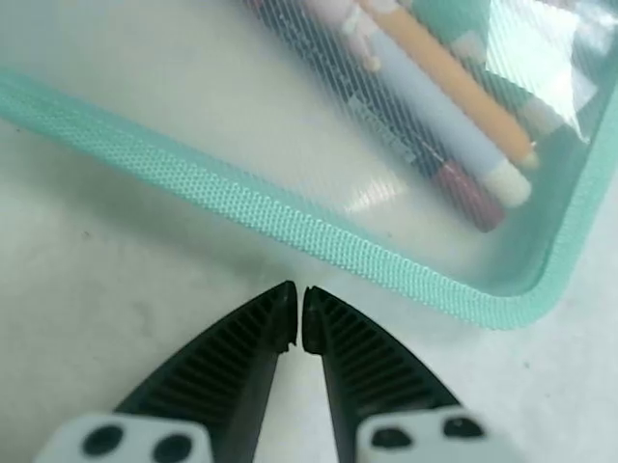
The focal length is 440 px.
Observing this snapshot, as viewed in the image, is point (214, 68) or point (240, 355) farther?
point (214, 68)

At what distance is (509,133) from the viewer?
0.167m

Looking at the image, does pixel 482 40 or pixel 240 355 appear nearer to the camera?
pixel 240 355

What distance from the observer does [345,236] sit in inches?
5.64

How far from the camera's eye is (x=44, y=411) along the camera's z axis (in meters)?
0.145

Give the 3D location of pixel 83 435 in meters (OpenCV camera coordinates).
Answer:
(-0.037, 0.035, 0.074)

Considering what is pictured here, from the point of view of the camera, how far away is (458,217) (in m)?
0.165

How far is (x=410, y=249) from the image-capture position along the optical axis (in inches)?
6.41

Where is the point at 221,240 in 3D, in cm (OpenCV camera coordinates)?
(-2.9, 0.6, 15.3)

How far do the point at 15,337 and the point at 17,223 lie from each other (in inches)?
1.50

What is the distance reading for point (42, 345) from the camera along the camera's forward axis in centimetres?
14.7

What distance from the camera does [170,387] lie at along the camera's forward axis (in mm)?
90

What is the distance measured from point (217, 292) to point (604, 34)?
0.180m

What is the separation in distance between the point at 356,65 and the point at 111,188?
0.098 metres

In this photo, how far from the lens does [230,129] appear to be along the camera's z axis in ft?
0.514

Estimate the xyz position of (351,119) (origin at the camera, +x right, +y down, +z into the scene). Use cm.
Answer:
(1.8, -3.9, 16.2)

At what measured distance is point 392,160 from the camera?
163 millimetres

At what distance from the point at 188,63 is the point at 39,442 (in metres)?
0.138

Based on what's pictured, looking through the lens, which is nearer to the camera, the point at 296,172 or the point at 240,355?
the point at 240,355
